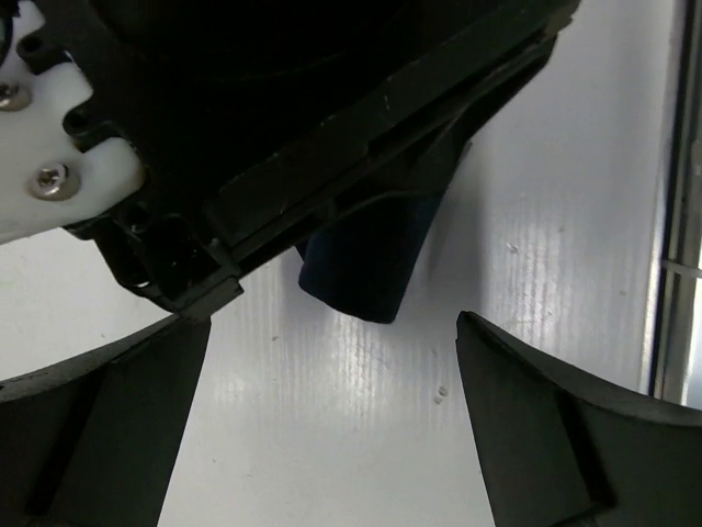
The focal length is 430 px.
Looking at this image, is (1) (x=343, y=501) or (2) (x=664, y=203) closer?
(2) (x=664, y=203)

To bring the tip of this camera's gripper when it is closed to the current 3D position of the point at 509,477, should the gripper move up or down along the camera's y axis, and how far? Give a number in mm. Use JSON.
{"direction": "down", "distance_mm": 32}

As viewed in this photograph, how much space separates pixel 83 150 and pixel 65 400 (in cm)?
4.4

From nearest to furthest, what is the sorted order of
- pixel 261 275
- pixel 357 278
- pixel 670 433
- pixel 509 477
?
pixel 670 433 < pixel 509 477 < pixel 357 278 < pixel 261 275

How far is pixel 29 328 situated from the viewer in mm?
240

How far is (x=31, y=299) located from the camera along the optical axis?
0.237 metres

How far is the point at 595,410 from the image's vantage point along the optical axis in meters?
0.068

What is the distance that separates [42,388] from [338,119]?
0.234 feet

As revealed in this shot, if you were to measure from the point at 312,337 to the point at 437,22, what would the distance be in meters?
0.164

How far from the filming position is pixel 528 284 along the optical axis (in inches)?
7.22

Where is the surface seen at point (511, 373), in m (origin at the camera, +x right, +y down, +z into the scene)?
(0.038, 0.025, 0.099)

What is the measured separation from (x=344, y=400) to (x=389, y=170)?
129 millimetres

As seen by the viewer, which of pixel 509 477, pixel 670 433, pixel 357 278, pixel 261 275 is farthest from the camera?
pixel 261 275

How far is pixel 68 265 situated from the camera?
228 millimetres

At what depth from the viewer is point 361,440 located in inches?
8.30

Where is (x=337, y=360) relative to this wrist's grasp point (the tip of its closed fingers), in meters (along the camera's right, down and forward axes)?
(0.000, 0.028, 0.057)

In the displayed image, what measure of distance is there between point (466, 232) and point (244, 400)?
13.8cm

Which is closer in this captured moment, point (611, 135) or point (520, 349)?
point (520, 349)

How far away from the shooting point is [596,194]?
173 millimetres

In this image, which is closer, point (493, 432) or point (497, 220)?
point (493, 432)

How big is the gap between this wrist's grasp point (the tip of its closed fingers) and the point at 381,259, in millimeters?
29

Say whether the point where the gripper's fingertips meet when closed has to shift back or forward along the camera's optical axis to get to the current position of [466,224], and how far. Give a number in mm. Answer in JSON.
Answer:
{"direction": "forward", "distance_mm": 35}

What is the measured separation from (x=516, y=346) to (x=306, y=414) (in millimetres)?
136

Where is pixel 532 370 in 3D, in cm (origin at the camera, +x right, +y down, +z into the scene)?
(3.9, 2.2, 9.1)

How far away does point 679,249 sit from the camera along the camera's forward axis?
171 millimetres

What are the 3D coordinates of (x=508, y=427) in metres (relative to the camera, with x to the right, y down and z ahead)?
(0.038, 0.038, 0.102)

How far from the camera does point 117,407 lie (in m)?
0.091
